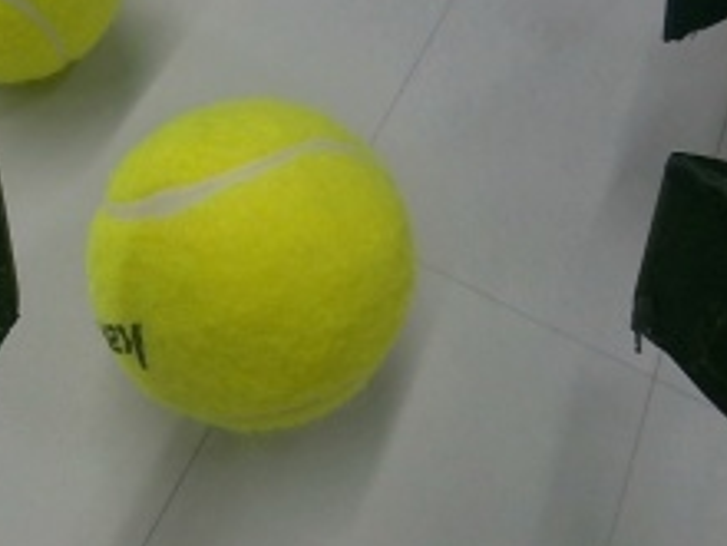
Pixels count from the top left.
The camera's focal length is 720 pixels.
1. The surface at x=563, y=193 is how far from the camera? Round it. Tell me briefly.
Maybe 21 centimetres.
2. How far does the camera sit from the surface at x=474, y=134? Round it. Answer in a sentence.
That's 22 centimetres.
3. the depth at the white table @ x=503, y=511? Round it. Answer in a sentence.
It's 17 centimetres away.
